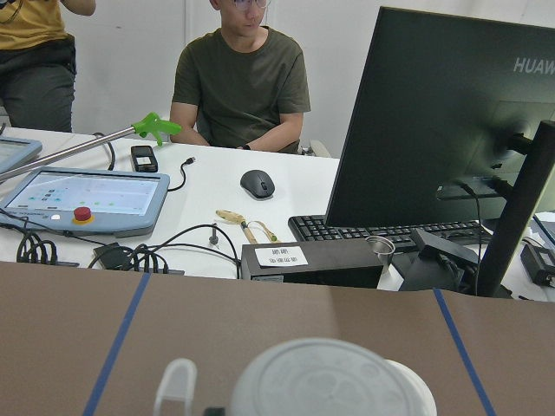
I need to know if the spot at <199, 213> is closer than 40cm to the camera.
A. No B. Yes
A. No
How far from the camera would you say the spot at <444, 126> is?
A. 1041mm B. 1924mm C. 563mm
C. 563mm
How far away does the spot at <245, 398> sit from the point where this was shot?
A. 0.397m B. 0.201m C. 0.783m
B. 0.201m
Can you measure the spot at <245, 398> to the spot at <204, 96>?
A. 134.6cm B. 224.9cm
A. 134.6cm
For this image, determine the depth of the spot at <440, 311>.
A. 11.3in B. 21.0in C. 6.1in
B. 21.0in
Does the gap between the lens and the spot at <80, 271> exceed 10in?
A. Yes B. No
A. Yes
